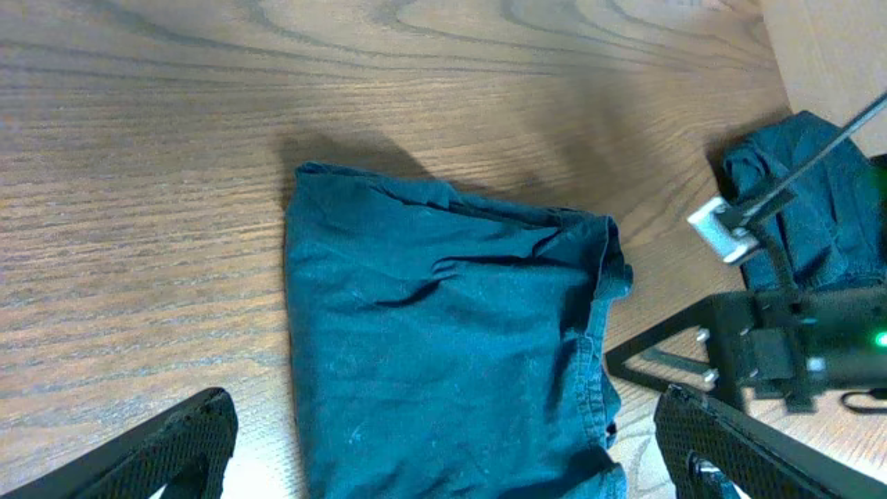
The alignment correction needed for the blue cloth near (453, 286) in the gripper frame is 5 millimetres to the right and 94 millimetres down.
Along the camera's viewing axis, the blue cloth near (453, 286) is 325 millimetres out.
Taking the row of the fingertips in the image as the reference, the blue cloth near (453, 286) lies above it.
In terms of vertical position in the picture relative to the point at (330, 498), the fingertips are further up.
